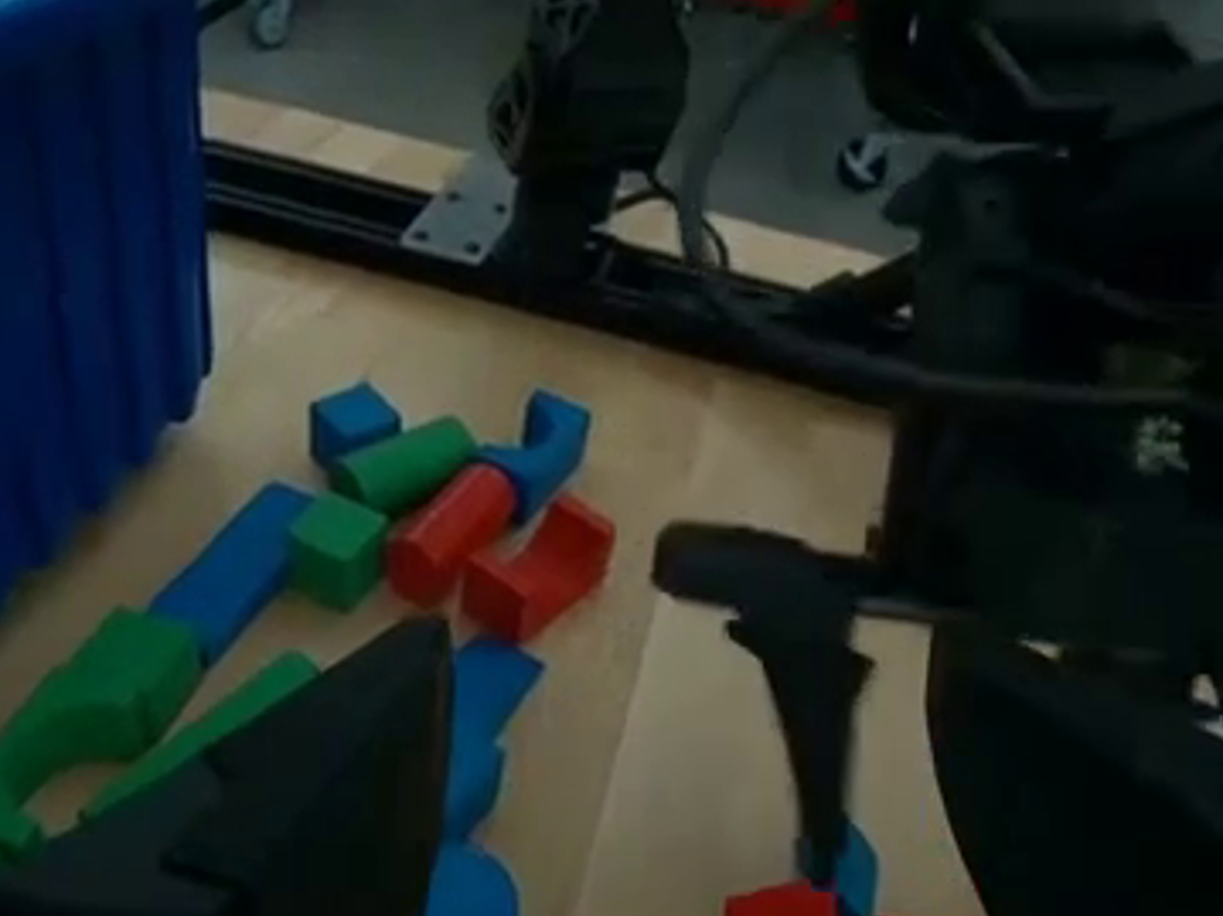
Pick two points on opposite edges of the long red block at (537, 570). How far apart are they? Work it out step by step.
True span ≈ 6.7 cm
Edges: (475, 619), (604, 518)
Apparent span = sqrt((604 - 475)^2 + (619 - 518)^2) = 164 px
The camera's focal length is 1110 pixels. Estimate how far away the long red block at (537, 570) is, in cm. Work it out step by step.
Depth = focal length * true span / apparent span = 1110 * 6.7 / 164 = 45.3 cm
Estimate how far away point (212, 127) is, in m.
0.734
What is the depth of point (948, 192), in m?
0.311
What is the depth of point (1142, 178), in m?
0.259
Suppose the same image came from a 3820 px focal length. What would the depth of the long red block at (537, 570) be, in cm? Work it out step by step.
Depth = focal length * true span / apparent span = 3820 * 6.7 / 164 = 156.1 cm
